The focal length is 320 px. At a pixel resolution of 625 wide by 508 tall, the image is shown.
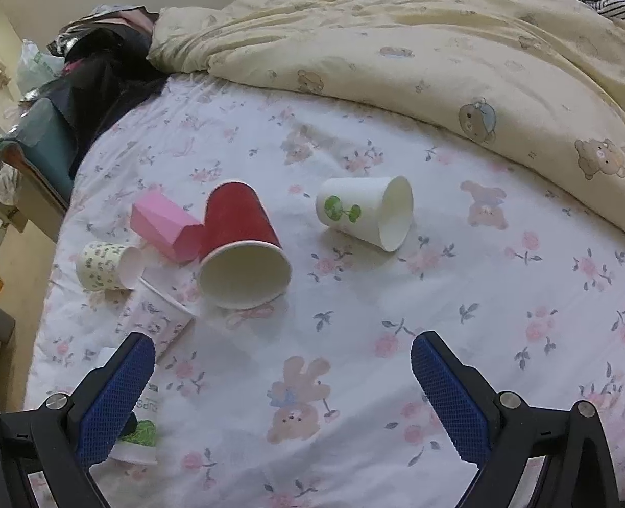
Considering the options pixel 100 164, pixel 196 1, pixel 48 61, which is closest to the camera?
pixel 100 164

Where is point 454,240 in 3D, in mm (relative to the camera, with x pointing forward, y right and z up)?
(284, 138, 12)

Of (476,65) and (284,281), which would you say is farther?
(476,65)

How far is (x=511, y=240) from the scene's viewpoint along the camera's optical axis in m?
0.263

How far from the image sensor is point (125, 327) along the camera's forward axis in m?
0.251

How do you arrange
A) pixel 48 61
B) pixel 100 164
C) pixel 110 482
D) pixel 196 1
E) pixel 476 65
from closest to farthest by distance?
pixel 110 482, pixel 476 65, pixel 100 164, pixel 48 61, pixel 196 1

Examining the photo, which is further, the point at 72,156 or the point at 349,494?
the point at 72,156

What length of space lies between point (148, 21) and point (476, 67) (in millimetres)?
1240

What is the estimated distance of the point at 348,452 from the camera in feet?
0.658

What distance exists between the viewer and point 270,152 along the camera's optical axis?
44.8 cm

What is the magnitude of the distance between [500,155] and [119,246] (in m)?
0.474

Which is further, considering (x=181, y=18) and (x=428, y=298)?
(x=181, y=18)

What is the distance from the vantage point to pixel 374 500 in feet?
0.559

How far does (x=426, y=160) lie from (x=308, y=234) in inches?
6.50

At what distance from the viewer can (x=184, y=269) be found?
0.350m

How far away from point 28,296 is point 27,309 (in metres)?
0.096

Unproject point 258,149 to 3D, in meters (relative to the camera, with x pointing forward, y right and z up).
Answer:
(0.459, -0.082, 0.160)

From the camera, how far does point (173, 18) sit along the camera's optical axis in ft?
2.841

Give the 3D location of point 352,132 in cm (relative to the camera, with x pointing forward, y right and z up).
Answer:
(40.0, 5.6, 16.3)

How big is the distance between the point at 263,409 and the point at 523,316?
0.234 m

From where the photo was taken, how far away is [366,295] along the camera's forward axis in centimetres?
28.5

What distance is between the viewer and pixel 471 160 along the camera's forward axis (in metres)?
0.327

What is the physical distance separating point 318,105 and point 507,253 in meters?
0.366
